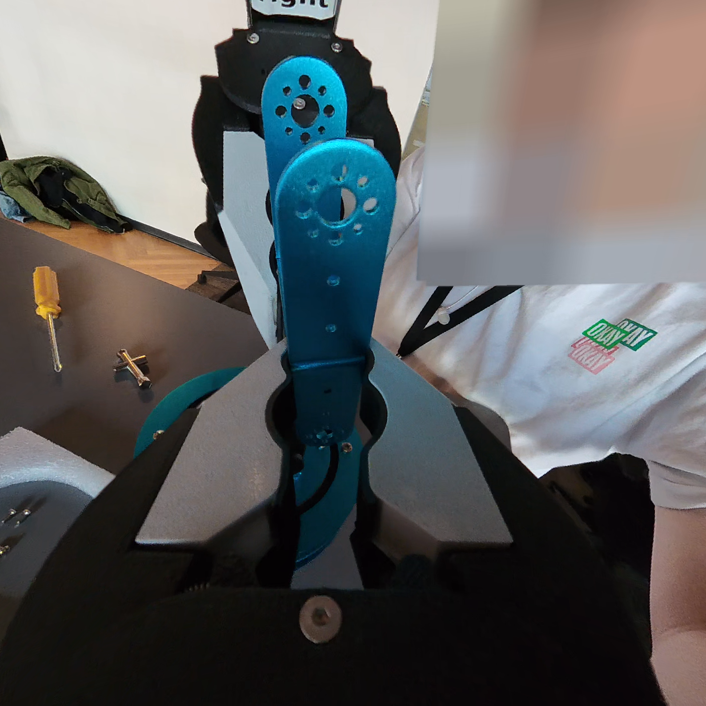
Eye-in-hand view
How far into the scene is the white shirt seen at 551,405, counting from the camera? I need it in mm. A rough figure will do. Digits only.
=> 350
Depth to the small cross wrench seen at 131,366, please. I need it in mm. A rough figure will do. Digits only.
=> 285
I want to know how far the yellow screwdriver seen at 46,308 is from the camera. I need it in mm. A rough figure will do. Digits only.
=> 300
